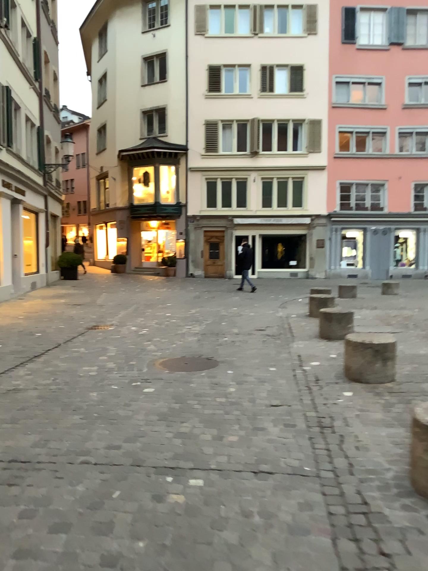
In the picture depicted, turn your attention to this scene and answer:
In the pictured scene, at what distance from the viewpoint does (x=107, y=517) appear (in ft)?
7.41

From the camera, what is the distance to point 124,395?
13.7 ft

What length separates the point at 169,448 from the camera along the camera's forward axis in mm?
3062

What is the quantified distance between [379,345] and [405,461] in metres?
1.96

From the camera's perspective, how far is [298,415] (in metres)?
3.71

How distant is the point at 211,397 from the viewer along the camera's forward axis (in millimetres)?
4148

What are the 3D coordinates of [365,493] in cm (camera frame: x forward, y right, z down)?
(253, 82, 115)

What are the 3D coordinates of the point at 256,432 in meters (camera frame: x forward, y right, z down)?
(3.35, 0.31, 1.09)

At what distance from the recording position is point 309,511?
236cm

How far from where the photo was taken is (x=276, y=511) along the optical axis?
236cm

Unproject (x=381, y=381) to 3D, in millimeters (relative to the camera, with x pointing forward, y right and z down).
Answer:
(4547, 1624, 986)

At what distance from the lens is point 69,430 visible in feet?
11.0

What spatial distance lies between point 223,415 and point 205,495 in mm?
1225

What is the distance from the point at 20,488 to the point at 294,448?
5.48ft

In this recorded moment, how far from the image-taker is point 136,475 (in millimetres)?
2691
